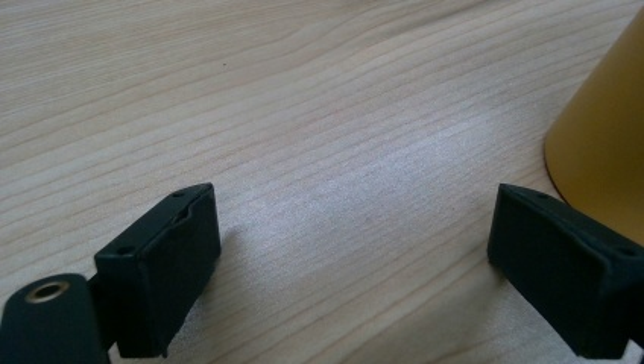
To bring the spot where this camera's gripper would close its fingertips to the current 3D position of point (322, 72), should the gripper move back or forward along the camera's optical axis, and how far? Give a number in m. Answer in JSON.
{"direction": "forward", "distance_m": 0.024}

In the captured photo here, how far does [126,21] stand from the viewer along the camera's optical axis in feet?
0.501

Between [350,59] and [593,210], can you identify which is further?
[350,59]

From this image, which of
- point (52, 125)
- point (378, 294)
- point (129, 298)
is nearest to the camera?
point (129, 298)

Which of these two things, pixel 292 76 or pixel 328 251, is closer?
pixel 328 251

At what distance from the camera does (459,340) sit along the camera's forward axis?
0.090 metres

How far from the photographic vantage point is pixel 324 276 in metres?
0.098

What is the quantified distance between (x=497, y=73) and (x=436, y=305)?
10.0 cm

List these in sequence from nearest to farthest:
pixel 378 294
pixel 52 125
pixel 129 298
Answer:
pixel 129 298, pixel 378 294, pixel 52 125

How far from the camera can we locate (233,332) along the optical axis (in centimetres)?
9.1

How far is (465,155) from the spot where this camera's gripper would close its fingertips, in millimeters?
46

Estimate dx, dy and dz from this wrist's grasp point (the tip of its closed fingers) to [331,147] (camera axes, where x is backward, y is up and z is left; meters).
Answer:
(-0.006, 0.020, 0.006)

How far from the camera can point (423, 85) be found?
0.134m

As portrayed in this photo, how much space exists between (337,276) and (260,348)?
0.094 ft

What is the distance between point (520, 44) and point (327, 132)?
9.9cm

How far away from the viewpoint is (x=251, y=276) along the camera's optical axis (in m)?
0.098

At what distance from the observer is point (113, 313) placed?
0.062 m

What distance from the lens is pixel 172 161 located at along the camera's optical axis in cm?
11.7

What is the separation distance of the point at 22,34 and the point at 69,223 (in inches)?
4.16

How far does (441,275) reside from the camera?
98mm

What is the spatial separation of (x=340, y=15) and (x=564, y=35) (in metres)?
0.102

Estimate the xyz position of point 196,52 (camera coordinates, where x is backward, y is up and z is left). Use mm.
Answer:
(-143, 57, 55)

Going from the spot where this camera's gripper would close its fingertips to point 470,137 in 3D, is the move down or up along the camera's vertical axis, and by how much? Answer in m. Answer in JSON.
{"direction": "up", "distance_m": 0.024}

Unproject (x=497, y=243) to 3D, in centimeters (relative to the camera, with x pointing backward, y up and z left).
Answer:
(-8.7, -1.6, -4.7)

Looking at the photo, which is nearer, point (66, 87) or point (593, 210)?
point (593, 210)

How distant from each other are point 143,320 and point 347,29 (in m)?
0.138

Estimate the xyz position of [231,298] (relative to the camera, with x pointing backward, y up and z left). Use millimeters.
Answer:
(-95, -34, 26)
